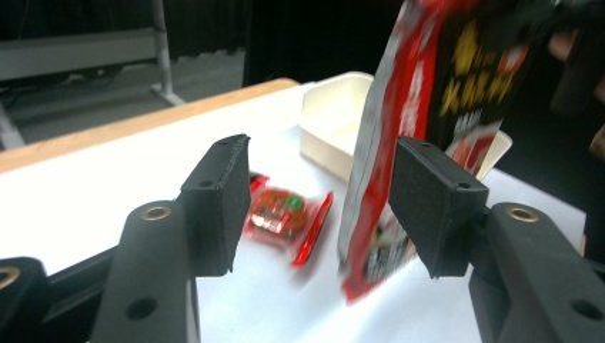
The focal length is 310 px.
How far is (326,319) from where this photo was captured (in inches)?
10.13

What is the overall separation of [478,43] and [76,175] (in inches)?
15.62

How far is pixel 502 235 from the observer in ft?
0.22

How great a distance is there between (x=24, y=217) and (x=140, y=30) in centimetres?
161.6

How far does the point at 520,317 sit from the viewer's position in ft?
0.18

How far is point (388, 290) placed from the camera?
289mm

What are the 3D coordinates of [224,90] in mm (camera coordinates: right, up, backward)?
(-508, 529, -2020)

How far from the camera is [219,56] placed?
2523mm

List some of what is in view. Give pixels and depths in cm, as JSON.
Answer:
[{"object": "bag", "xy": [428, 92], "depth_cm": 14.9}, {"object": "small red packet", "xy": [286, 215], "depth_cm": 31.4}]

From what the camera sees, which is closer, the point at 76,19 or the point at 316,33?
the point at 316,33

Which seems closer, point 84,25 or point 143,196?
point 143,196

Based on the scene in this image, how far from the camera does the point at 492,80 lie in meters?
0.18

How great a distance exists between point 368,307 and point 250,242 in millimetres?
126

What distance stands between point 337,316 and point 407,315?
0.210ft

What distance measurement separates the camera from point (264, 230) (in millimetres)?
300

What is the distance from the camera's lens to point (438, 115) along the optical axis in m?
0.16

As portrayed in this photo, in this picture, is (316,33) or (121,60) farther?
(121,60)

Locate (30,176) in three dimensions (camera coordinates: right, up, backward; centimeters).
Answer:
(-29.2, -0.5, -33.0)
